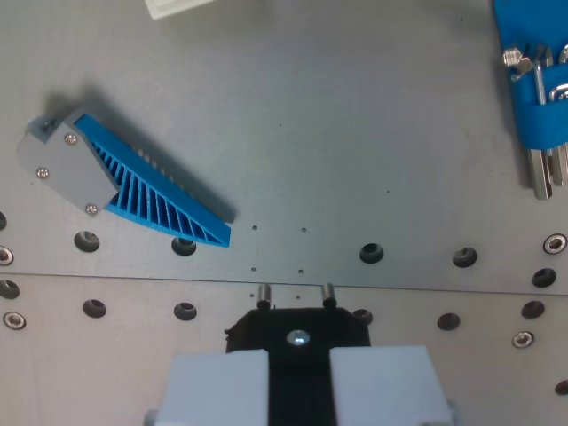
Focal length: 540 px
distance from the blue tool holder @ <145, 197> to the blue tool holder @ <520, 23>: 257 millimeters
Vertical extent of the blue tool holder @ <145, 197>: 34 millimeters
